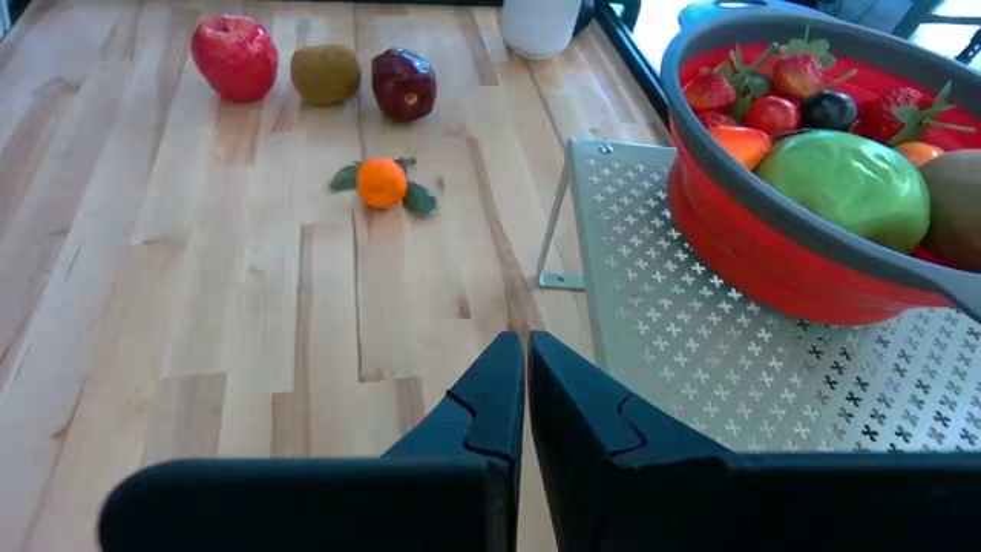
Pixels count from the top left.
Give an estimate of the distance between the dark red fruit located at (403, 77) and the pale perforated metal stand located at (777, 382).
About 41.3 centimeters
Does the dark red fruit located at (403, 77) or the pale perforated metal stand located at (777, 382) sit farther from the camera?
The dark red fruit
